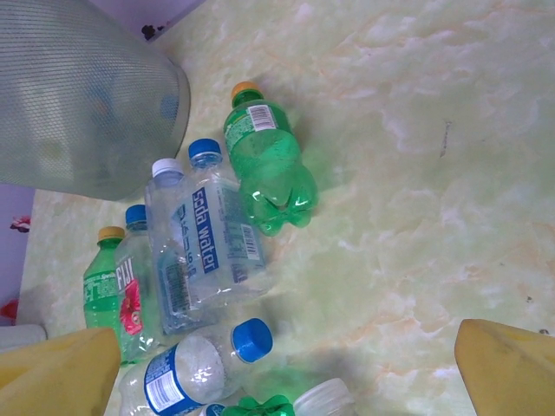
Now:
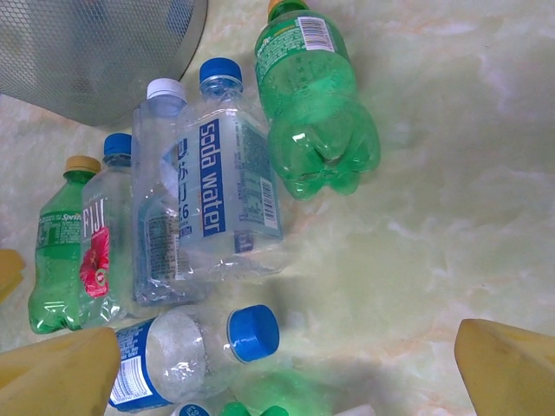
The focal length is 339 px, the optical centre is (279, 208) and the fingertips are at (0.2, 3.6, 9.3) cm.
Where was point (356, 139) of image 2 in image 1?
[296, 189]
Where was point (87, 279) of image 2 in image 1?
[125, 321]
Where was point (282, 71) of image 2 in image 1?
[241, 148]
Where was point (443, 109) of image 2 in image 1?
[363, 153]
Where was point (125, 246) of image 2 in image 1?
[151, 292]
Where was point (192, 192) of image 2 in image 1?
[192, 243]
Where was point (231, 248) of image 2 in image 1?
[231, 280]
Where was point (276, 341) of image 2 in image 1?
[269, 343]
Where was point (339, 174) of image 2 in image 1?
[291, 214]
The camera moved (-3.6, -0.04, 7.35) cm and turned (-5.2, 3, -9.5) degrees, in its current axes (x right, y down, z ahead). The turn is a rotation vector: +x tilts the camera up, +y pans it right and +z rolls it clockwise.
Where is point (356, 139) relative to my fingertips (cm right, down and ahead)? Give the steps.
Same point in image 1: (296, 189)
Lens distortion: small
With the camera's turn undone = (296, 189) rotated by (5.2, -3, 9.5) degrees = (284, 160)
Shift in x = 284 − 356 = -72 px
Pixels from centre = 284 − 279 = 5 px
Depth = (focal length × move right − pixels from centre × move ahead) ÷ shift = (339 × (-3.6) − 5 × 7.35) ÷ (-72) = (-1220.4 − 36.75) ÷ (-72) = -1257.15 ÷ (-72) = 17.5 cm
Right of the camera = (x − centre x) × depth ÷ focal length = (356 − 279) × 17.5 ÷ 339 = 4.0 cm
Down from the camera = (y − centre y) × depth ÷ focal length = (139 − 208) × 17.5 ÷ 339 = -3.6 cm
Offset = (right, down, depth) − fingertips = (4.0, -3.6, 17.5) − (0.2, 3.6, 9.3) = (3.8, -7.2, 8.2) cm
Would closing now pinch that exact spot? no
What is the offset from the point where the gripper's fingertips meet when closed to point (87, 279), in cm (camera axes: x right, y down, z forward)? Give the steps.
Same point in image 1: (125, 321)
Lens distortion: small
With the camera's turn undone = (125, 321) rotated by (5.2, -3, 9.5) degrees = (93, 262)
Shift in y = 262 − 279 = -17 px
Pixels from centre = 262 − 208 = 54 px
Depth = (focal length × move down − pixels from centre × move ahead) ÷ shift = (339 × (-0.04) − 54 × 7.35) ÷ (-17) = (-13.56 − 396.9) ÷ (-17) = -410.46 ÷ (-17) = 24.1 cm
Right of the camera ≈ -13.8 cm
Down from the camera ≈ 5.1 cm
Offset = (right, down, depth) − fingertips = (-13.8, 5.1, 24.1) − (0.2, 3.6, 9.3) = (-14.0, 1.5, 14.8) cm
Would closing now pinch that exact spot? no
